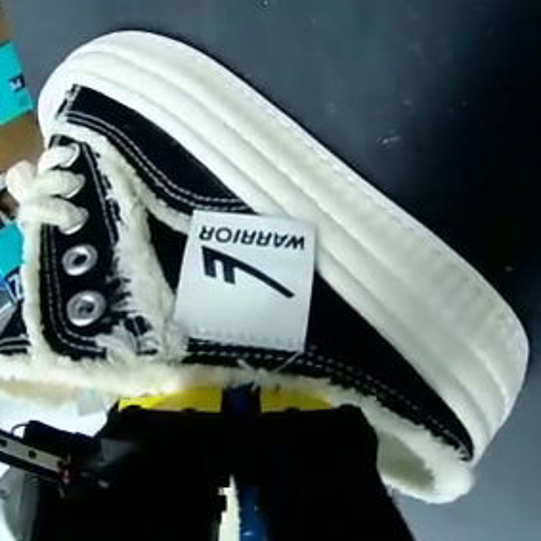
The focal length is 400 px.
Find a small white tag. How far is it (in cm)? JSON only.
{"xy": [249, 264], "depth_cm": 9.9}
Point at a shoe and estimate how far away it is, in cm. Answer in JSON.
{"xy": [159, 136], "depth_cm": 13.1}
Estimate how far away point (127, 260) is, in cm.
10.8
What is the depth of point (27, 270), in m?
0.108
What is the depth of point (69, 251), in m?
0.114
